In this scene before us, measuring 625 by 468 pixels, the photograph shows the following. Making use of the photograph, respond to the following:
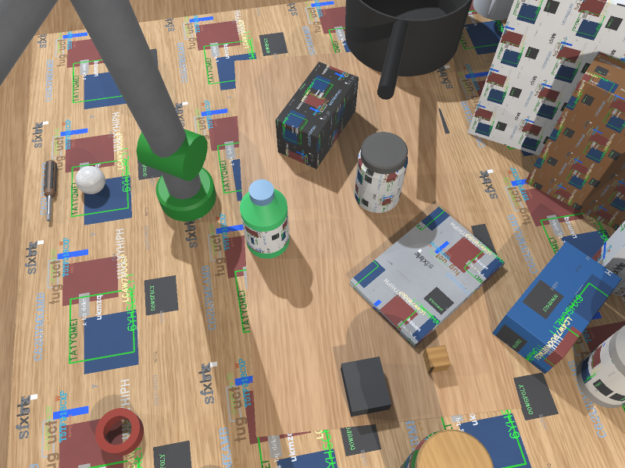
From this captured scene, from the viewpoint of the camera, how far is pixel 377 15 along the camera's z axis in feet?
2.905

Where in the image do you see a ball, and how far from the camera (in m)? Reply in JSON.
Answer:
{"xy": [90, 179], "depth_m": 0.828}

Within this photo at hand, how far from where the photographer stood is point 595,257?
0.778 metres

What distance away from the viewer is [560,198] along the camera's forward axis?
2.786 ft

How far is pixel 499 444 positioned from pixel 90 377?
491 mm

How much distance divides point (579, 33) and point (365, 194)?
32.2 cm

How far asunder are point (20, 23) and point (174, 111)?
26.6cm

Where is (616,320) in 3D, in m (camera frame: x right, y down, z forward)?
(0.389, 0.111, 0.763)

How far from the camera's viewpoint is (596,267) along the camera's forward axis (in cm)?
73.0

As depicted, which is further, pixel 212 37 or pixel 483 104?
pixel 212 37

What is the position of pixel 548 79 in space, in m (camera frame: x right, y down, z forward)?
(0.305, -0.201, 0.775)

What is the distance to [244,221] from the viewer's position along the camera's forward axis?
74.5 cm

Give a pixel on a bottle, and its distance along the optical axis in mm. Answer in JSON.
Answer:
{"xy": [265, 220], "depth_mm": 729}

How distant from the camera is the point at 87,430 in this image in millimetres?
695

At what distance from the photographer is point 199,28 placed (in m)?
1.029

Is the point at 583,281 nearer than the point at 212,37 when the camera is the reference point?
Yes

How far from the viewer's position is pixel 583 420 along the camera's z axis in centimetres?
70.1

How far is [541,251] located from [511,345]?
151 millimetres
